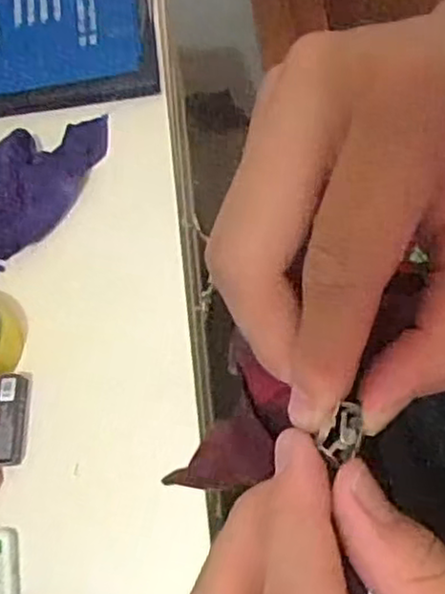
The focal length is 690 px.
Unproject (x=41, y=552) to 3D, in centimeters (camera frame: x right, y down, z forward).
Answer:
(-13.0, 18.5, 53.3)

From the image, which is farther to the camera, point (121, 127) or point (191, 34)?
point (191, 34)

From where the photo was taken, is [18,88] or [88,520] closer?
[88,520]

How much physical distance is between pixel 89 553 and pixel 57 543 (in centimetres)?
2.4

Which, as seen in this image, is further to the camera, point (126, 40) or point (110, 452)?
point (126, 40)

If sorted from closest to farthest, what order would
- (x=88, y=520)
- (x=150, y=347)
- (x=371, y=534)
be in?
1. (x=371, y=534)
2. (x=88, y=520)
3. (x=150, y=347)

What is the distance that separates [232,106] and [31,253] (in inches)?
28.25

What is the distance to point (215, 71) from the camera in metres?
1.19

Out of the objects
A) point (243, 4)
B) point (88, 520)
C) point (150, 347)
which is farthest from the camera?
point (243, 4)

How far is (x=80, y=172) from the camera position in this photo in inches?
24.96

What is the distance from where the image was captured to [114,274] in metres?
0.62

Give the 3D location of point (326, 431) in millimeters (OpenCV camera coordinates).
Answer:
(25, 31, 163)

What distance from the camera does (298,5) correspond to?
102.7 cm

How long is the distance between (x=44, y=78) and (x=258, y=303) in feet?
1.84

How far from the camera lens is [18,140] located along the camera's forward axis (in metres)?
0.63

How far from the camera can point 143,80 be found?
2.149 ft

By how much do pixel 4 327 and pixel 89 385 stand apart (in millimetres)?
83

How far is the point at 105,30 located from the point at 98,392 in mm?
348

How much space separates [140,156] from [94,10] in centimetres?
16.0

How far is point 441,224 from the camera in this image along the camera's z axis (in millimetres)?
172

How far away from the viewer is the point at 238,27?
1.13 metres

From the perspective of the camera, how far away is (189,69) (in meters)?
1.17

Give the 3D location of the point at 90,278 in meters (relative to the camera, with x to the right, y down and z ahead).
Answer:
(-0.115, -0.017, 0.619)
